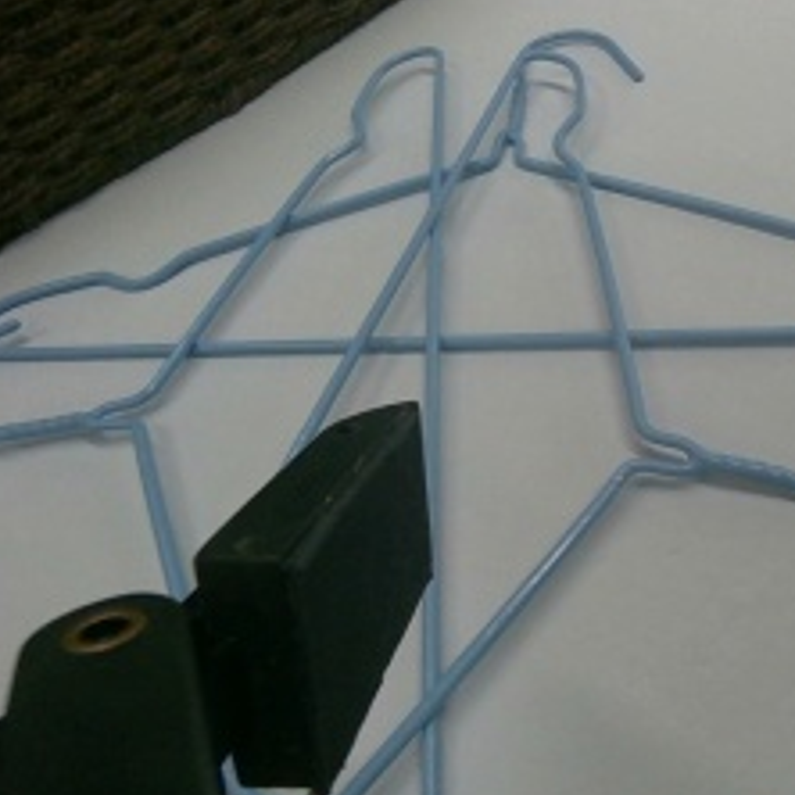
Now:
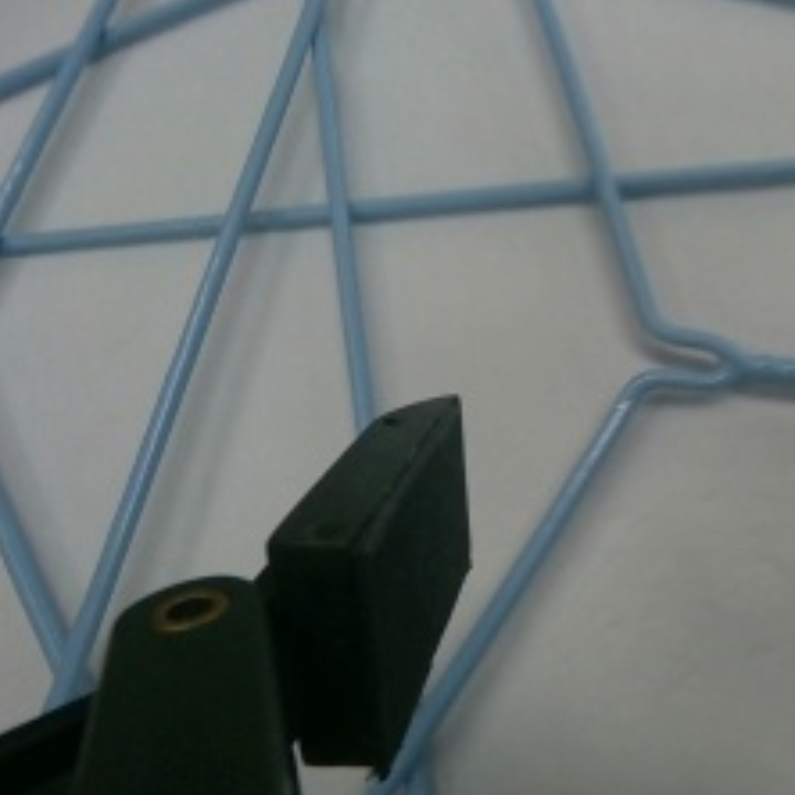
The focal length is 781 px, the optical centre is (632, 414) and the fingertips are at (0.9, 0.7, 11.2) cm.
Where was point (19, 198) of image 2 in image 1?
[212, 320]
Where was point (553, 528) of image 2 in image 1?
[550, 566]
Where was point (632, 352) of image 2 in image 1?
[626, 449]
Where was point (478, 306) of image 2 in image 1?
[520, 412]
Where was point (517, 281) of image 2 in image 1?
[550, 396]
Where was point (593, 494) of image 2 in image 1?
[584, 544]
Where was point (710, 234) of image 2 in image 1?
[692, 373]
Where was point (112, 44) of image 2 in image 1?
[293, 226]
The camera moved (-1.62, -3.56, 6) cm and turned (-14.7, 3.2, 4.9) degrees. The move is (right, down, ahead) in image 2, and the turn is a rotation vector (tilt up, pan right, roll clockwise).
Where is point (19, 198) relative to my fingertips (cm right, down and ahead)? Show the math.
Same point in image 1: (212, 320)
Lens distortion: small
With the camera's turn undone = (212, 320) rotated by (14.7, -3.2, -4.9) degrees = (109, 142)
Parallax in x = 109 - 19 = 90 px
Pixels from centre = 109 - 632 = -523 px
Depth = (focal length * move right - pixels from centre * move ahead) / parallax = (781 * (-1.62) - (-523) * 6) / 90 = (-1265.22 - (-3138)) / 90 = 1872.78 / 90 = 20.8 cm
Right of the camera: about -16.5 cm
Down from the camera: about -5.8 cm
From the fingertips = (right, down, depth) - fingertips = (-16.5, -5.8, 20.8) - (0.9, 0.7, 11.2) = (-17.4, -6.5, 9.6) cm
Would the fingertips close on that exact spot? no
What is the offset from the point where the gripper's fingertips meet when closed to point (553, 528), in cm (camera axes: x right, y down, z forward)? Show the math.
Same point in image 1: (550, 566)
Lens distortion: small
With the camera's turn undone = (550, 566) rotated by (14.7, -3.2, -4.9) degrees = (512, 372)
Parallax in y = 372 - 528 = -156 px
Pixels from centre = 372 - 414 = -42 px
Depth = (focal length * move down - pixels from centre * move ahead) / parallax = (781 * (-3.56) - (-42) * 6) / (-156) = (-2780.36 - (-252)) / (-156) = -2528.36 / (-156) = 16.2 cm
Right of the camera = (x - centre x) * depth / focal length = (553 - 632) * 16.2 / 781 = -1.6 cm
Down from the camera = (y - centre y) * depth / focal length = (528 - 414) * 16.2 / 781 = 2.4 cm
From the fingertips = (right, down, depth) - fingertips = (-1.6, 2.4, 16.2) - (0.9, 0.7, 11.2) = (-2.5, 1.7, 5.0) cm
Would the fingertips close on that exact spot? no
